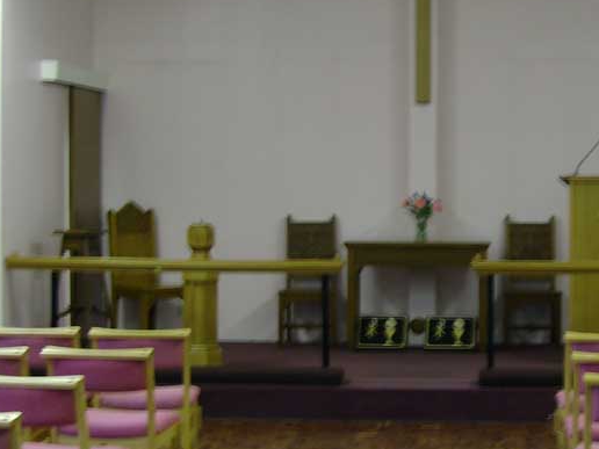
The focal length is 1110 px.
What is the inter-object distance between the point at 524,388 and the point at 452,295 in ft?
8.91

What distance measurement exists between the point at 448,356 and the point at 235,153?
2.82 m

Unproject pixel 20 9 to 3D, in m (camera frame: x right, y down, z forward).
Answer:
(-2.06, -1.60, 8.50)

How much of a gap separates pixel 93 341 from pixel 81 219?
434cm

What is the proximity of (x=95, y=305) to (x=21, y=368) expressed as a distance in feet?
16.7

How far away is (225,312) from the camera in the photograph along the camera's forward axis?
10015 millimetres

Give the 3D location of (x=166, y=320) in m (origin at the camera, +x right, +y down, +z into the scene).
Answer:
(-1.15, 0.84, 9.88)

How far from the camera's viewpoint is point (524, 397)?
273 inches

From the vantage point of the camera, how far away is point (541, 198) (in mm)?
9679

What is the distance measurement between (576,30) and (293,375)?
14.2 ft

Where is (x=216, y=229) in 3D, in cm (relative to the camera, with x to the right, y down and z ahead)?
(-73, 4, 1008)

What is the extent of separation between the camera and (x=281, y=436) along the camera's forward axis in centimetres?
660

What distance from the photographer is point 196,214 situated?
1013 centimetres

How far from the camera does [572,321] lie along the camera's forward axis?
7.46m

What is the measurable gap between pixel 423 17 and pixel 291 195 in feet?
6.39

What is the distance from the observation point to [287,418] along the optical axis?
23.4 ft

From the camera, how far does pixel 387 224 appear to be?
389 inches

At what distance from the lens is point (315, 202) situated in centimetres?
998
